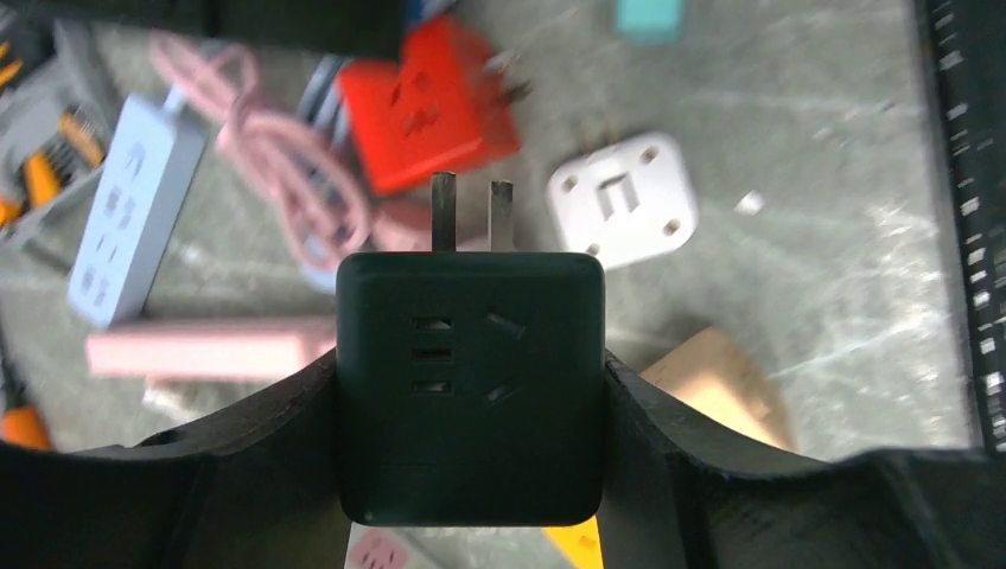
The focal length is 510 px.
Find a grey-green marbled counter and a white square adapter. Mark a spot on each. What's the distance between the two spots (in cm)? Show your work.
Grey-green marbled counter: pixel (831, 237), depth ≈ 23.9 cm
White square adapter: pixel (621, 199), depth ≈ 24.9 cm
Gap across the image ≈ 9.9 cm
Depth gap = 24.9 − 23.9 = 1.0 cm
Total distance = √(gap across the image² + depth gap²) = √(9.9² + 1.0²) = 10.0 cm
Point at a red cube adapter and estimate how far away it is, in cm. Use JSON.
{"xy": [428, 100], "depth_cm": 22.2}
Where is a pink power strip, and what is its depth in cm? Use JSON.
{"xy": [203, 349], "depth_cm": 31.6}
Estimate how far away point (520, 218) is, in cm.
28.4
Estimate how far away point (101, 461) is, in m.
0.046
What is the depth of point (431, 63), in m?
0.217
